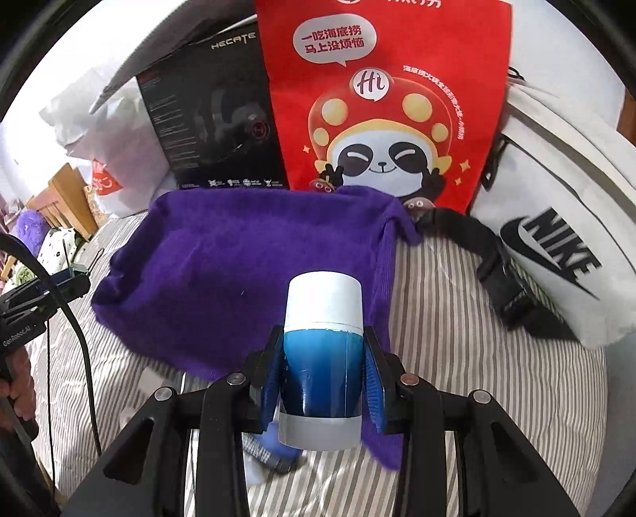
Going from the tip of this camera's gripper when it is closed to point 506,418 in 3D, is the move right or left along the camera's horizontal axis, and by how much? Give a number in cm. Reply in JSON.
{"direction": "right", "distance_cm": 5.7}

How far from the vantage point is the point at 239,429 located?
0.199ft

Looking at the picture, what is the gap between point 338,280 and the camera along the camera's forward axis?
10.5 centimetres

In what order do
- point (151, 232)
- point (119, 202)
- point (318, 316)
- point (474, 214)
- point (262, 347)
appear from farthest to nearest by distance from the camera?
point (119, 202), point (151, 232), point (474, 214), point (262, 347), point (318, 316)

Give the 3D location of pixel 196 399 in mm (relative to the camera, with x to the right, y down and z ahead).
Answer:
(-44, 45, 68)

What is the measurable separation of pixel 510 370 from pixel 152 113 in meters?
0.54

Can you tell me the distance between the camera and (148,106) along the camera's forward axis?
0.731 ft

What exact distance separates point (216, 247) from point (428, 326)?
248 millimetres

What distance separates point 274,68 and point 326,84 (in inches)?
2.20

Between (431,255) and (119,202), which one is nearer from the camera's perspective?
(431,255)

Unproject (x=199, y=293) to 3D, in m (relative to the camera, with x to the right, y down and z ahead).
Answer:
(-0.132, 0.024, 0.237)

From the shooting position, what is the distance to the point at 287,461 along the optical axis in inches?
5.43

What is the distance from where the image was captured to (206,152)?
0.945 feet

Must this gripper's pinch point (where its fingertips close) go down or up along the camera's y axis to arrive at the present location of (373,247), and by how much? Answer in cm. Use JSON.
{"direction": "up", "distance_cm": 6.0}

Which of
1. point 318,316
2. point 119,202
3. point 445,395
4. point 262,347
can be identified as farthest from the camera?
point 119,202

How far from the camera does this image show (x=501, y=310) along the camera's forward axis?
7.52 inches

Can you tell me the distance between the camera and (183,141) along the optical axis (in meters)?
0.27

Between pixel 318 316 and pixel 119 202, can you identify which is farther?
pixel 119 202

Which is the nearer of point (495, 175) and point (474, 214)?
point (495, 175)

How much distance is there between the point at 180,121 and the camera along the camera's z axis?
0.25 m

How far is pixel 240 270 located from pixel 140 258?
16.4cm

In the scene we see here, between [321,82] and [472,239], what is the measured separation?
0.23 metres

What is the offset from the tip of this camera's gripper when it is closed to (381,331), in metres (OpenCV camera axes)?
(0.041, 0.008, 0.040)

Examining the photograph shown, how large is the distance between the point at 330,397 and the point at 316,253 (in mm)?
181

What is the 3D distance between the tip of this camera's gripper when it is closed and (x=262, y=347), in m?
0.09

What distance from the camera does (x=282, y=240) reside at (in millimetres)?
268

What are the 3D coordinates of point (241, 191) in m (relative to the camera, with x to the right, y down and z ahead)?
(-0.100, -0.097, 0.278)
